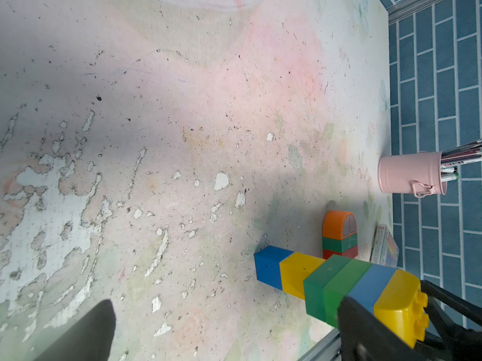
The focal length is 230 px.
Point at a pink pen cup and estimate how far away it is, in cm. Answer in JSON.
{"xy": [407, 173], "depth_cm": 53.0}
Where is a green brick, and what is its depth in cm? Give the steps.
Position in the image: (329, 269)
Endpoints: (309, 314), (333, 255)
Span in pixels = sqrt((333 - 309)^2 + (314 - 255)^2) = 64 px
True span ≈ 6.4 cm
Depth = focal length * true span / span in pixels = 230 * 6.4 / 64 = 23.0 cm
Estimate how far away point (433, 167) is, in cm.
49.6
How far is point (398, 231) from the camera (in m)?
0.70
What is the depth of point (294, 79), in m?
0.35
